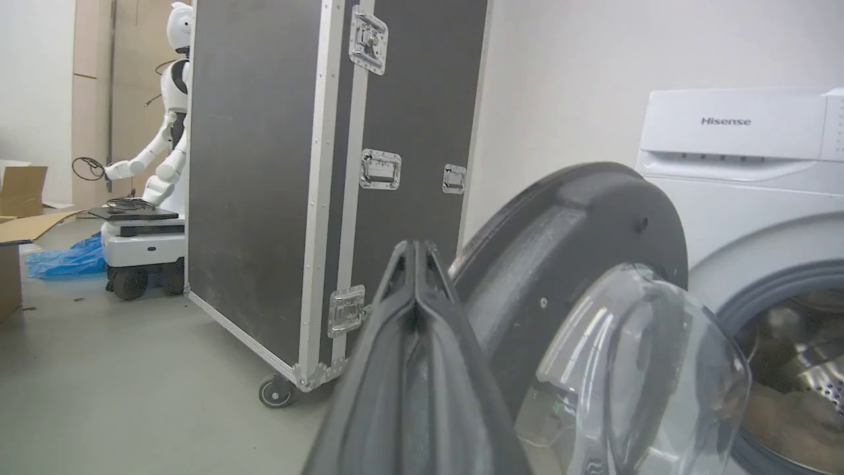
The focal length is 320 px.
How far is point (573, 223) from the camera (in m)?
0.223
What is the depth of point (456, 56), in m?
1.068
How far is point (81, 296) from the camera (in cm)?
149.7
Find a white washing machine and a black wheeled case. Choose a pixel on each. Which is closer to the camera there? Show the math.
White washing machine: at (742, 147), depth ≈ 44.1 cm
Black wheeled case: at (335, 83), depth ≈ 72.0 cm
Comparison: 44.1 < 72.0
Closer to the camera: white washing machine
